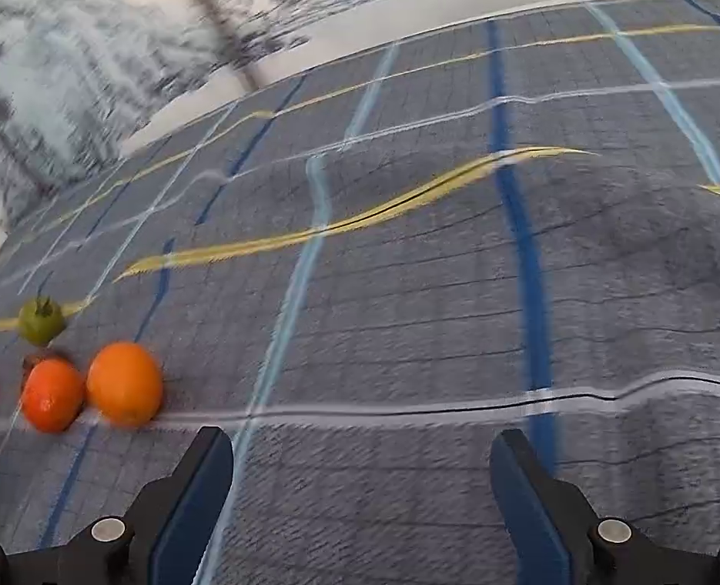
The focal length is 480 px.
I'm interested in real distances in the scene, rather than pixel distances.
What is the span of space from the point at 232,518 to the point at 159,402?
0.243 feet

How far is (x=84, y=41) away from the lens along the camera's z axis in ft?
1.93

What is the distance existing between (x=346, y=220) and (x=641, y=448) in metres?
0.18

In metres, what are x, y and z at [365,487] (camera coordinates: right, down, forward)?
(0.002, 0.060, 0.137)

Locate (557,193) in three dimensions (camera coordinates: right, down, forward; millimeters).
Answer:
(76, -39, 170)

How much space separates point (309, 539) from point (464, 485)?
51 mm

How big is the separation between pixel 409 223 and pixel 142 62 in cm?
64.2

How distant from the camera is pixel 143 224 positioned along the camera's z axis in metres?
0.38

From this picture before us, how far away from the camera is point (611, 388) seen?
0.406ft

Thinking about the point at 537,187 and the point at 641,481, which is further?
the point at 537,187

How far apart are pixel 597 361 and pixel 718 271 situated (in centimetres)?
5.1

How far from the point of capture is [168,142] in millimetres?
555

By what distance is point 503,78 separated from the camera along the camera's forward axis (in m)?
0.30

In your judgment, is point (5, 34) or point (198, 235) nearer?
point (198, 235)

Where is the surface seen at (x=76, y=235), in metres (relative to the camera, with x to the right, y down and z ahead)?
(-0.318, -0.067, 0.462)

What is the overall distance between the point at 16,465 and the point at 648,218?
1.122ft

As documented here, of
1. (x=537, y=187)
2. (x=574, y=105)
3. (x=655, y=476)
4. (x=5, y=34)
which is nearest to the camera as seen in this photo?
(x=655, y=476)

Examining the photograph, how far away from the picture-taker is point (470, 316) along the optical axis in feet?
0.55

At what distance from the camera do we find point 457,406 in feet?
0.47

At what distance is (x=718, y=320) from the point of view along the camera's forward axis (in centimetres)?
11.6

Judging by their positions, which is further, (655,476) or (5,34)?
(5,34)

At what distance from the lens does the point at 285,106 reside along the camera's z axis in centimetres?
43.6

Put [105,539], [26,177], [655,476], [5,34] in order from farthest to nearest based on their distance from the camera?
[26,177], [5,34], [655,476], [105,539]
